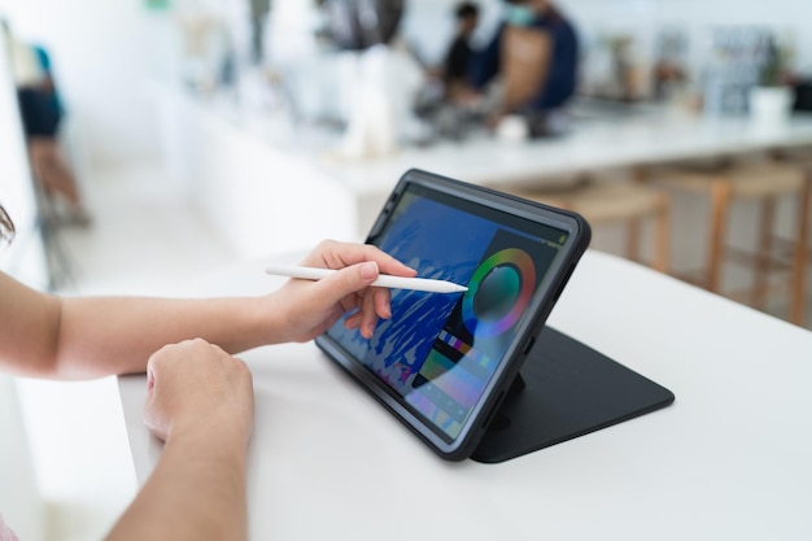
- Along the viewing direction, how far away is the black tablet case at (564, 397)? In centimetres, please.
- roughly 85.2 cm
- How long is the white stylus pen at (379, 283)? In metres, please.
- roughly 0.153 m
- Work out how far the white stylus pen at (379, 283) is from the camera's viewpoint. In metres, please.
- roughly 0.856 m
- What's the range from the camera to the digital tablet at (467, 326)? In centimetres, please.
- roughly 81.4 cm
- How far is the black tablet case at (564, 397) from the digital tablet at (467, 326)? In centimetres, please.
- roughly 10.2 cm
